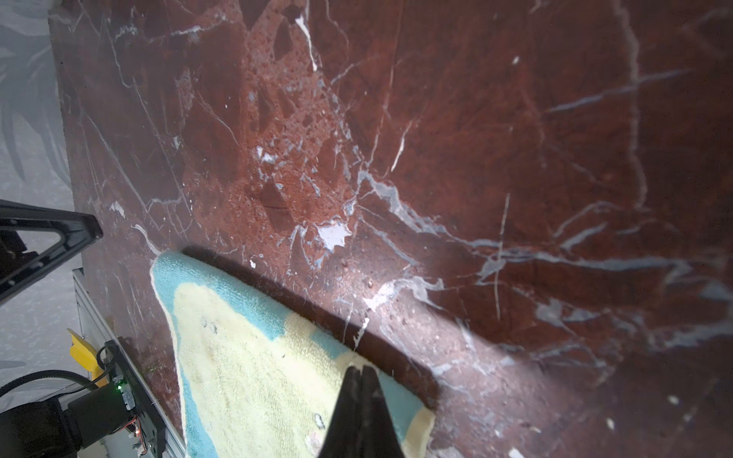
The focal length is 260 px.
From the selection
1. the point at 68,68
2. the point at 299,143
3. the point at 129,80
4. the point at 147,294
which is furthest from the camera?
the point at 68,68

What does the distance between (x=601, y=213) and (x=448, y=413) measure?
0.098m

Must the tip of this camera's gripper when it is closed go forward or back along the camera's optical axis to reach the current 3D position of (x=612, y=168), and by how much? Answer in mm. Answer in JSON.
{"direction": "back", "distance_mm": 18}

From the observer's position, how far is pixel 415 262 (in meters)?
0.115

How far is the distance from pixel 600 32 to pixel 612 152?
3.2 cm

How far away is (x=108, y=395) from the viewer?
373 mm

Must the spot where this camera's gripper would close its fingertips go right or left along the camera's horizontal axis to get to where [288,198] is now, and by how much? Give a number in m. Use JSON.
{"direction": "left", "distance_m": 0.039}

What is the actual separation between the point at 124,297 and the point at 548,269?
1.617ft

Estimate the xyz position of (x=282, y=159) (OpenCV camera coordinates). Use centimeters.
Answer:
(-4.4, -3.9, 15.1)

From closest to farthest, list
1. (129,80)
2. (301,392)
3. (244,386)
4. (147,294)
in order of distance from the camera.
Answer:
1. (301,392)
2. (244,386)
3. (129,80)
4. (147,294)

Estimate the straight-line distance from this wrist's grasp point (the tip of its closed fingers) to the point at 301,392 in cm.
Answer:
8.7

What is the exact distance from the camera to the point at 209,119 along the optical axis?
185 millimetres

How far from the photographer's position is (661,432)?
79mm

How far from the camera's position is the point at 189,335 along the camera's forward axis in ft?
0.778

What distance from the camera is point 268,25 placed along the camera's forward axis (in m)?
0.141

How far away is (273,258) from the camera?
170 millimetres

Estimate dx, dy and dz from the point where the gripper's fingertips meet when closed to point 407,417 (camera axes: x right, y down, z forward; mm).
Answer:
(24, 28, 22)

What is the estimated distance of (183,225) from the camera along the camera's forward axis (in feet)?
0.766

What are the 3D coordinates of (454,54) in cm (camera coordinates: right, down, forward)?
(3.6, -6.0, 9.4)

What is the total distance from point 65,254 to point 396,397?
215 mm

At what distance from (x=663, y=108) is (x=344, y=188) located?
108 mm

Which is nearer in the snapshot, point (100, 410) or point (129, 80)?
point (129, 80)

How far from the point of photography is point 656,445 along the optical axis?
0.080m

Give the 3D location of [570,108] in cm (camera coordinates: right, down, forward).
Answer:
(6.6, -3.5, 7.9)

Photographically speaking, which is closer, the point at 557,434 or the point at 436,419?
the point at 557,434

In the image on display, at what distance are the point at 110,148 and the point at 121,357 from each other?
0.318 m

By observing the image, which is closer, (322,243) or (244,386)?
(322,243)
